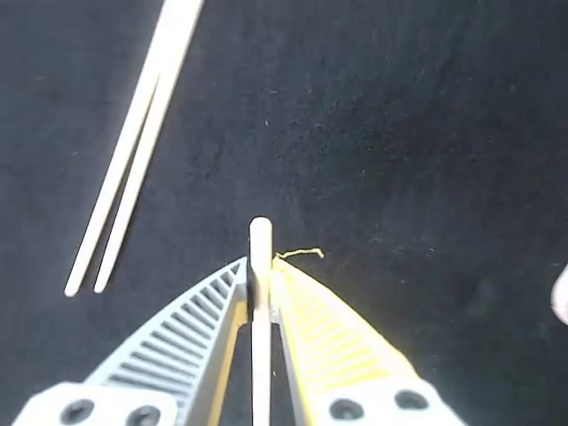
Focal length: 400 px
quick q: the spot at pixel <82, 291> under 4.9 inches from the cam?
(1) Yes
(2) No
2
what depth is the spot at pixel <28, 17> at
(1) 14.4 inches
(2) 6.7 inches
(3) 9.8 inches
2
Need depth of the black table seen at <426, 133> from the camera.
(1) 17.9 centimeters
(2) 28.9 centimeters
1
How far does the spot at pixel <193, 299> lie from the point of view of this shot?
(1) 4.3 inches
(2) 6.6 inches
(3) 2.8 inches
1
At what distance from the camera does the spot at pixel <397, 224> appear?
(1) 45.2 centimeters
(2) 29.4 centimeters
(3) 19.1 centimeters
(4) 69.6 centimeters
3
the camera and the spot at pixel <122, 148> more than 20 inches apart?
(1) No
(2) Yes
1
